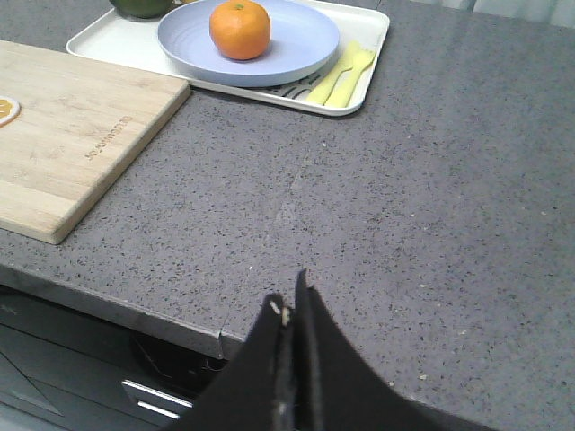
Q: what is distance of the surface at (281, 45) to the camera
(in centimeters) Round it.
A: 59 cm.
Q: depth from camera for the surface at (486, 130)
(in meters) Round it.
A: 0.48 m.
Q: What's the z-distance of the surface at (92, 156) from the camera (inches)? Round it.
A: 16 in.
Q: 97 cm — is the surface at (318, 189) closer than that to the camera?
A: Yes.
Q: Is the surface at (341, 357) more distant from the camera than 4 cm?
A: Yes.
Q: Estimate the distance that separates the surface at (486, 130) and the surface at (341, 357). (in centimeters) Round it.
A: 47 cm.
